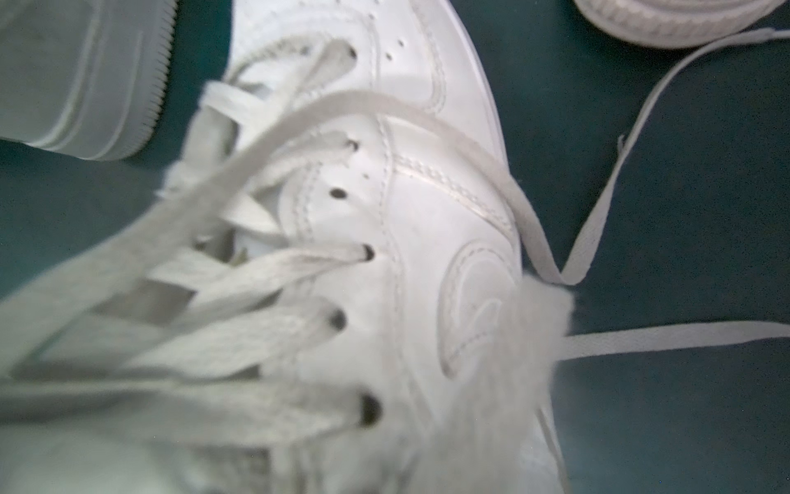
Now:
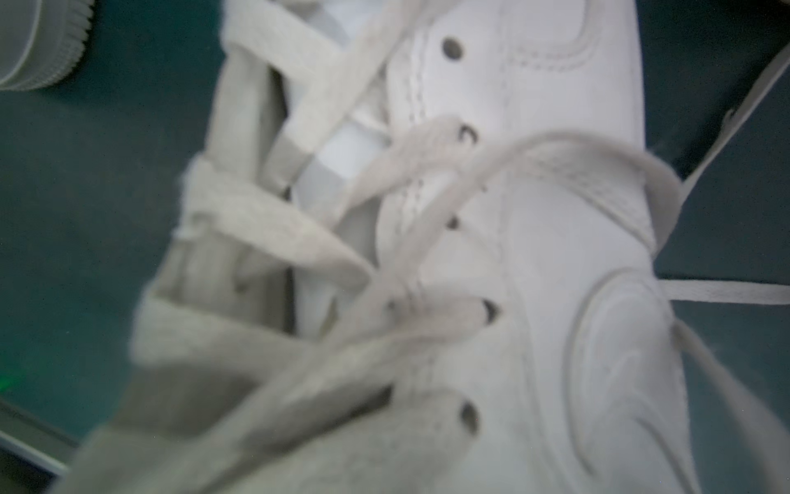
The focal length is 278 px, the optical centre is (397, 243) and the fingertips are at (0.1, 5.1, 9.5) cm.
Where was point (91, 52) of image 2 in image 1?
[156, 134]
